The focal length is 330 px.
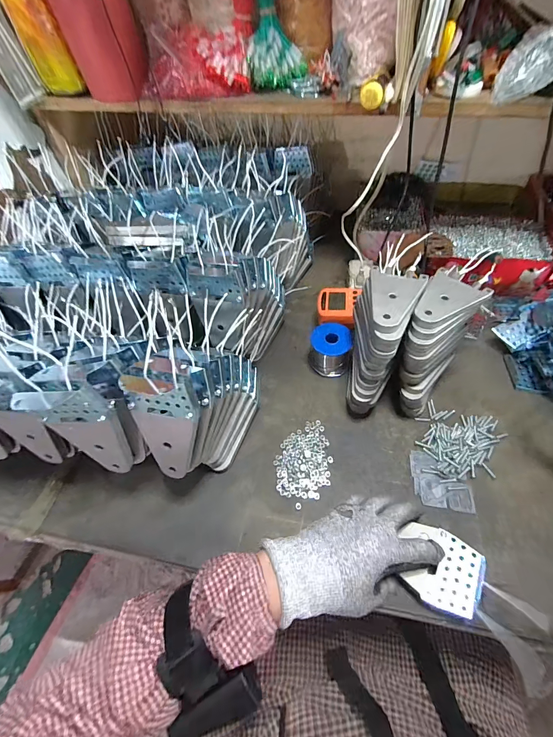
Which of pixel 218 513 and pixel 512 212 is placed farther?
pixel 512 212

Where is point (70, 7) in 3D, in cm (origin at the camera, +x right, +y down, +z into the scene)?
(-25.1, -44.4, 38.4)

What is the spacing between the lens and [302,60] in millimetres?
430

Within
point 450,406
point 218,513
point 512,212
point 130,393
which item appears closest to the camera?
point 130,393

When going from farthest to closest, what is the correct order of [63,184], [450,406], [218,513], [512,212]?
[512,212] > [63,184] > [450,406] > [218,513]

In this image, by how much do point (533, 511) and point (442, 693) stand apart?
0.279 m

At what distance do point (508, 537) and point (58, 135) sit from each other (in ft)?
2.882

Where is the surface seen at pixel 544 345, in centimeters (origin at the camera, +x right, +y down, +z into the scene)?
(40.4, -3.6, 47.1)

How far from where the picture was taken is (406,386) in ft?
1.407

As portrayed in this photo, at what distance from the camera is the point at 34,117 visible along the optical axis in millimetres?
526

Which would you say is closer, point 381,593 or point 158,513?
point 381,593

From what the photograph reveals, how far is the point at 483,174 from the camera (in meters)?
0.769

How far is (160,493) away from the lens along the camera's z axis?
44.3 centimetres

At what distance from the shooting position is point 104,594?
1050 millimetres

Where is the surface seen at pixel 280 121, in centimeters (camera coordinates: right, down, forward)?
(1.0, -51.8, 64.8)

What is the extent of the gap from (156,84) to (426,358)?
52.7cm

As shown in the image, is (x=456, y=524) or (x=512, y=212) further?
(x=512, y=212)

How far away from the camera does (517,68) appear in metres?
0.346

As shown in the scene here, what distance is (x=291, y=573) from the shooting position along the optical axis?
0.292 metres

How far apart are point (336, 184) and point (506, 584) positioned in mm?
754

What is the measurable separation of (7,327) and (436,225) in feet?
2.348

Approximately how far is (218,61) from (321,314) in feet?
1.243

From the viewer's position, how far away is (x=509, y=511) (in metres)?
0.390
